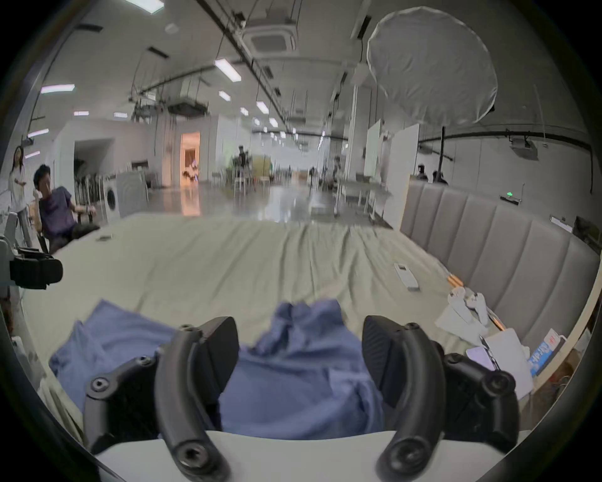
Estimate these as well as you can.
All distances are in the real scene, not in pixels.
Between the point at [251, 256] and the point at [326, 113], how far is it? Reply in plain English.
It comes to 791.8 cm.

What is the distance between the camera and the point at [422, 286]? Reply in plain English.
The depth is 49.6 cm.

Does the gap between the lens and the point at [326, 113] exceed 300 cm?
yes

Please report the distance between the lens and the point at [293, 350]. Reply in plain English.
Around 28.9 cm.

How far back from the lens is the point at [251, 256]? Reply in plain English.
It's roughly 60.2 cm from the lens.

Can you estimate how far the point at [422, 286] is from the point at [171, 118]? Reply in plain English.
Looks like 907.4 cm.

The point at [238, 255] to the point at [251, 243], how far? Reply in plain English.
About 11.0 cm.

